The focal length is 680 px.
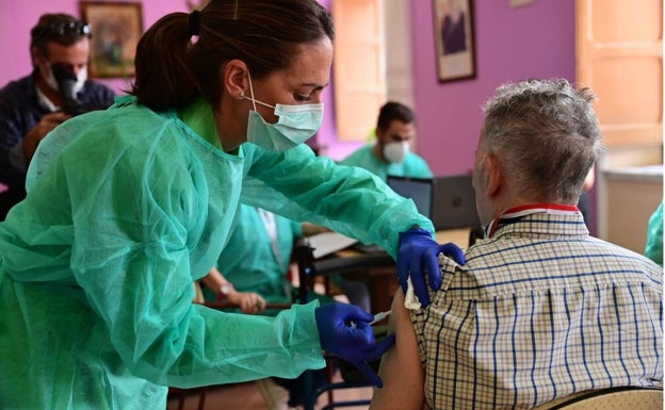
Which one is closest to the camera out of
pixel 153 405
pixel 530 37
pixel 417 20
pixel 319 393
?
pixel 153 405

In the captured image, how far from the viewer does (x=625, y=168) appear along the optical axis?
138 inches

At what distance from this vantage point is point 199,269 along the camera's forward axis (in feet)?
3.89

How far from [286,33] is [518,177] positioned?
1.41 ft

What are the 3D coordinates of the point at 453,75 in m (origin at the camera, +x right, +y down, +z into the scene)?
(0.87, -0.94, 4.87)

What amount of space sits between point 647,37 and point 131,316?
315 centimetres

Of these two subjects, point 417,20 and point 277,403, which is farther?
point 417,20

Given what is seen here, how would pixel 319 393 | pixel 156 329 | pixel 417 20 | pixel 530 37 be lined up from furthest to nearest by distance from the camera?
pixel 417 20
pixel 530 37
pixel 319 393
pixel 156 329

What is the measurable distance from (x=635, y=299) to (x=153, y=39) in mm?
840

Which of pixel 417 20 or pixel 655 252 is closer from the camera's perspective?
pixel 655 252

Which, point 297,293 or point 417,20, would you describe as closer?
point 297,293

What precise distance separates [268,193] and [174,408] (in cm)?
178

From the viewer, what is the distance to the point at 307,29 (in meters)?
1.07

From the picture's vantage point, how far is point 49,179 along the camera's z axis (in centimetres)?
101

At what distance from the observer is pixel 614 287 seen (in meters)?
1.00

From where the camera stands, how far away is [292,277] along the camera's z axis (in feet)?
10.5

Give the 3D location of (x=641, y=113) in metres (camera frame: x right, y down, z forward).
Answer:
(1.52, -0.45, 3.34)

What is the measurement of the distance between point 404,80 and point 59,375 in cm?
455

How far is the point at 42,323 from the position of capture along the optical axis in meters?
1.04

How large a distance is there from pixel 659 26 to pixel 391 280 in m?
1.95

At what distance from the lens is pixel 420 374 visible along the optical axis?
1030 millimetres

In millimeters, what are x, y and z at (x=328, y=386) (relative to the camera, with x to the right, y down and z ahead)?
(-11, 533, 1989)

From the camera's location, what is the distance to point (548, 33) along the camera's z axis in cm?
389
